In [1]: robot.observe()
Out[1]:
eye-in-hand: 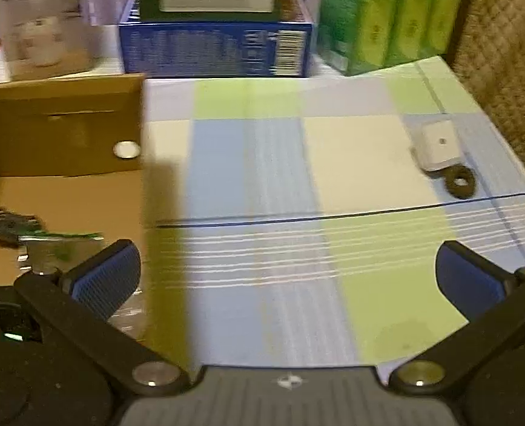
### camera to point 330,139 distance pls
22.6 in

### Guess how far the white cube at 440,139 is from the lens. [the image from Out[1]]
20.7 in

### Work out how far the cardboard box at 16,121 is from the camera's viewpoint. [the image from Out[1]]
16.7 in

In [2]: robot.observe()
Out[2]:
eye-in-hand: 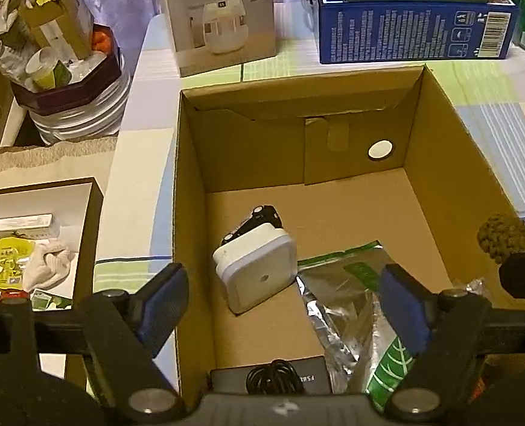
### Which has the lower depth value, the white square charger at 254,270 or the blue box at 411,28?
the white square charger

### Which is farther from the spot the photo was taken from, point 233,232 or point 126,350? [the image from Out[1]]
point 233,232

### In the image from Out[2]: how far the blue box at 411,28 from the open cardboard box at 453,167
11.0 in

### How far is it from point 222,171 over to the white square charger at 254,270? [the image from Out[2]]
4.9 in

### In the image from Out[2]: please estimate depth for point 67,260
27.3 in

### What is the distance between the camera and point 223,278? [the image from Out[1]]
17.0 in

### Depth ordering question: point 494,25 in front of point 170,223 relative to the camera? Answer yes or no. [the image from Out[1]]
no

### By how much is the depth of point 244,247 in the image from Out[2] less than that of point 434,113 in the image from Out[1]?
11.6 in

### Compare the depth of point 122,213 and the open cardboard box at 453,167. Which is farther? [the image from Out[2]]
point 122,213

